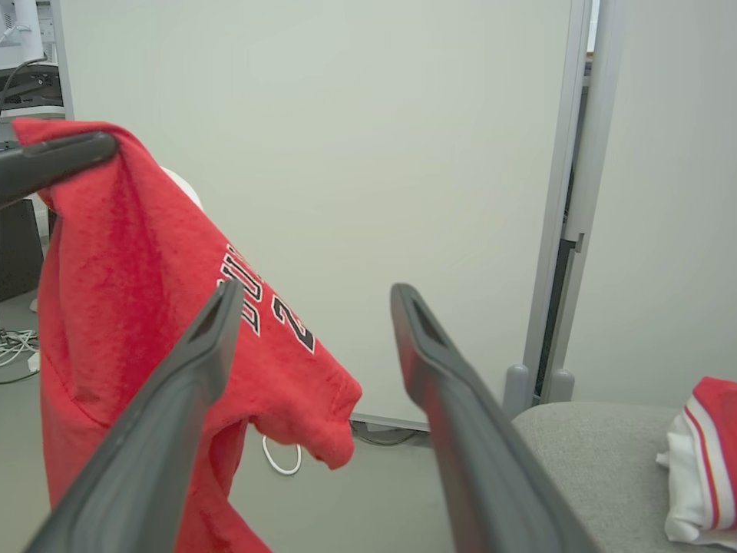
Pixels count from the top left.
Does the hanging garment near column 138, row 306 or the surface at column 414, row 508 sit farther from the camera?
Answer:
The more distant is the surface at column 414, row 508.
Does the surface at column 573, row 450 or the surface at column 555, row 316 sit farther from the camera?
Answer:
The more distant is the surface at column 555, row 316.
Does the surface at column 63, row 196 or the surface at column 495, row 64 sit farther from the camera?
Answer:
The more distant is the surface at column 495, row 64.
Any idea how far the hanging garment near column 138, row 306 is from the surface at column 414, row 508?
Answer:
Straight line: 74.5 cm.
